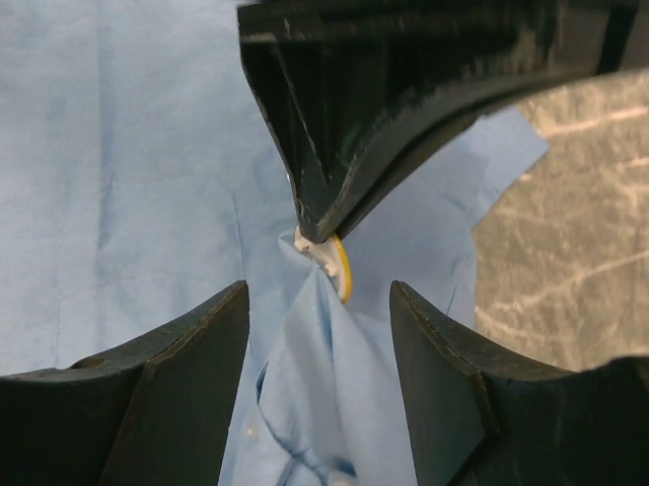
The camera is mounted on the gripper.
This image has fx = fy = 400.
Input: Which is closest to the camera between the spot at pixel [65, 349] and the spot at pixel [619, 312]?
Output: The spot at pixel [65, 349].
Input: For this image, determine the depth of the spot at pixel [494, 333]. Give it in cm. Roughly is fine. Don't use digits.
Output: Twenty-eight centimetres.
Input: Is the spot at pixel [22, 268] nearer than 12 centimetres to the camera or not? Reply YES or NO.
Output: NO.
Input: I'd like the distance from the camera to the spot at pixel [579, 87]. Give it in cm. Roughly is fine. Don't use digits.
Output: Thirty-one centimetres.
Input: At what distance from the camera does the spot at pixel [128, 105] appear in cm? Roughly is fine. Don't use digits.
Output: Twenty-nine centimetres.
